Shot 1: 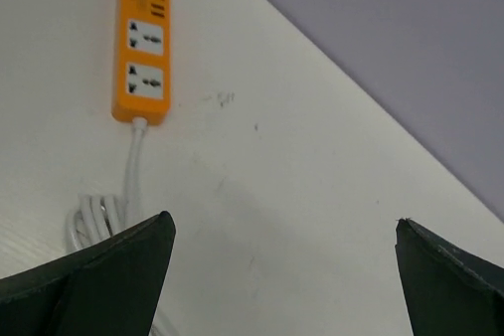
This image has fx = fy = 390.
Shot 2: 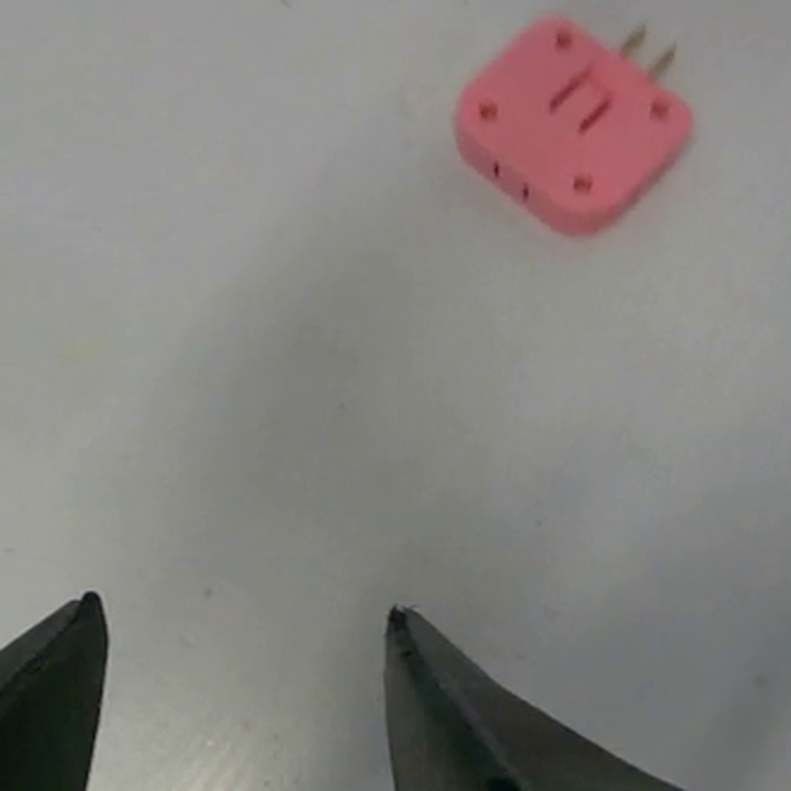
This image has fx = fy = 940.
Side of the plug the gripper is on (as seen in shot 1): right
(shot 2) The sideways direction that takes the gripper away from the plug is left.
